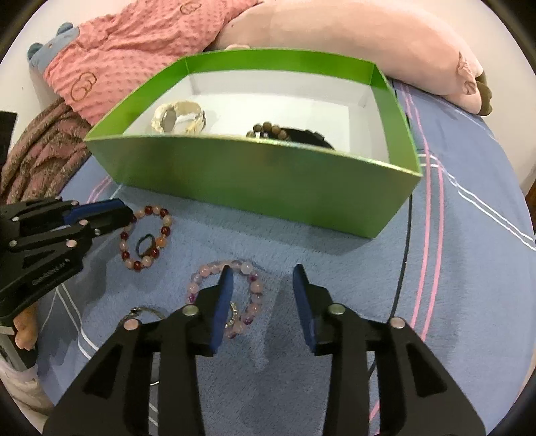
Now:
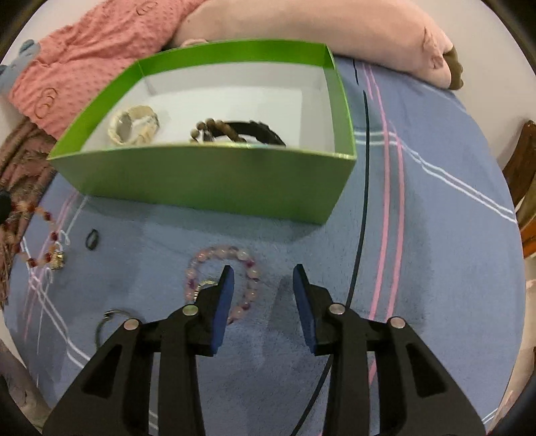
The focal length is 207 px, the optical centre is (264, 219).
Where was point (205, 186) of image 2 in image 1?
[265, 187]
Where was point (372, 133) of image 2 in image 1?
hidden
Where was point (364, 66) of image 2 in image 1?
[402, 87]
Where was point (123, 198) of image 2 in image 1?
[163, 191]
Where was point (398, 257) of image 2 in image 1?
[436, 276]
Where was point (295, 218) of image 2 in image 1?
[347, 229]
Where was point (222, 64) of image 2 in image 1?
[271, 71]
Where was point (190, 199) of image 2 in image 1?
[242, 200]
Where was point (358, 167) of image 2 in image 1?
hidden
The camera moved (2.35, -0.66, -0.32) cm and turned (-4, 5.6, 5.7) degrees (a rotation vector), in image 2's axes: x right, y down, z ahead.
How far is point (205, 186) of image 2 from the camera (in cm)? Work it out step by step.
Match in image 1: (265, 187)
Lens distortion: small
With the camera's turn undone = (265, 187) rotated by (4, -5.6, -5.7) degrees = (241, 173)
Parallax in x = 241 - 205 = 36 px
Pixels from centre = 241 - 264 = -23 px
Depth = (focal length · move right - pixels from centre · move ahead) / parallax = (207 · 2.35 - (-23) · (-0.32)) / 36 = (486.45 - 7.36) / 36 = 479.09 / 36 = 13.3 cm
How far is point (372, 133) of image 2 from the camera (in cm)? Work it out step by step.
Match in image 1: hidden, so can't triangulate
Depth ≈ 18.8 cm
